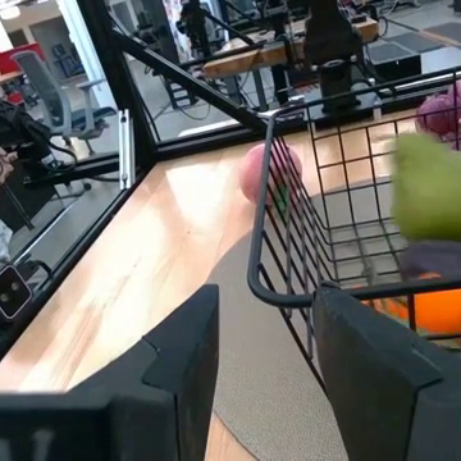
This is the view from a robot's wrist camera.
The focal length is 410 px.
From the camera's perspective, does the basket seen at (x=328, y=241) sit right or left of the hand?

Right

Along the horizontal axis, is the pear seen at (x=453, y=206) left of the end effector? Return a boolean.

False

